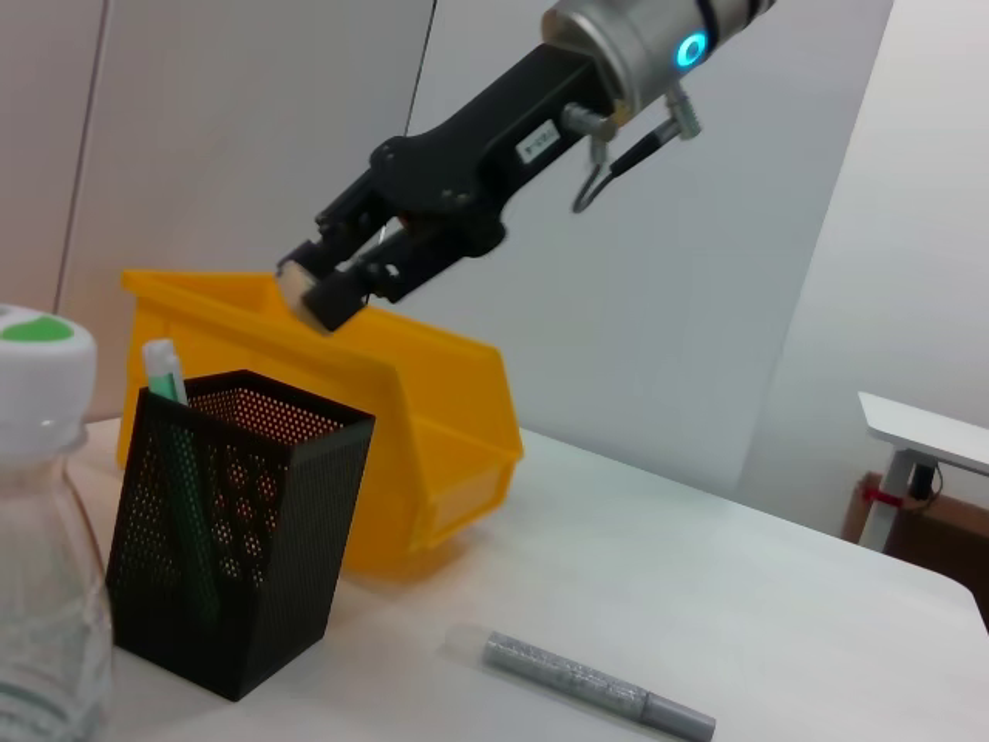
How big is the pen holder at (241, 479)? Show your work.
Actual span ≈ 13.5 cm
Edges: (192, 680), (264, 378)
Span in pixels = √((264 - 192)² + (680 - 378)²) = 310 px
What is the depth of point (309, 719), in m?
0.381
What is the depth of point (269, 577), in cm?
37.1
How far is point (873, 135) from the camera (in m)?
2.424
